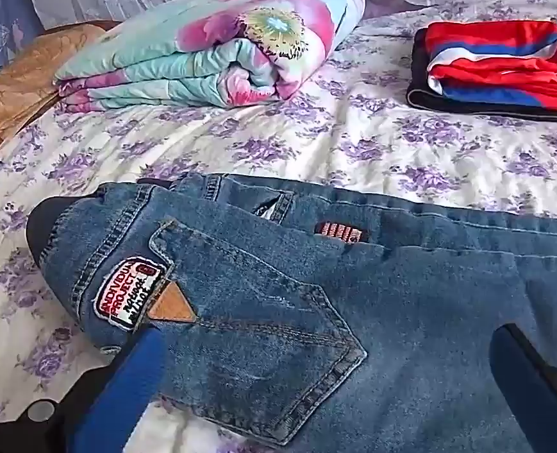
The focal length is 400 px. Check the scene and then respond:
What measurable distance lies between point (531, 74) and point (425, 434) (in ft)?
1.332

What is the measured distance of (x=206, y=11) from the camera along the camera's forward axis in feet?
1.662

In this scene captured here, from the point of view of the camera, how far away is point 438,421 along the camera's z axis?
0.474 ft

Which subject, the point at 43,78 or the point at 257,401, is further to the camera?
the point at 43,78

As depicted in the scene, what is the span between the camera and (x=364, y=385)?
0.527 feet

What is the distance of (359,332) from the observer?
189 millimetres

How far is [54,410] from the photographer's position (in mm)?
70

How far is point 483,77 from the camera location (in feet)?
1.234

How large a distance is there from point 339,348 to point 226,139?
0.274 m

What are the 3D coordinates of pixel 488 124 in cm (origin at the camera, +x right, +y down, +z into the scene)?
(22.8, -11.3, 38.0)

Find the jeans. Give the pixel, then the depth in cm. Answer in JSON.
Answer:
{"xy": [395, 311], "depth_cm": 19.8}

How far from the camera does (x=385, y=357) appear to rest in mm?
174

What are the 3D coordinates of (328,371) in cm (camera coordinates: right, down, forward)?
(2.1, 6.4, 16.6)

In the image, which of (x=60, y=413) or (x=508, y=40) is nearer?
(x=60, y=413)

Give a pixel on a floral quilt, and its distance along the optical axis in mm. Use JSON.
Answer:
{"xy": [216, 49], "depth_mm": 452}

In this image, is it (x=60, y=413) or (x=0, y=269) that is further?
(x=0, y=269)

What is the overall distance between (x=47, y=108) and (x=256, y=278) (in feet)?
1.982

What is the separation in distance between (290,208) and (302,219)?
0.012 meters

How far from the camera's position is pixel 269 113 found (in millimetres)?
421
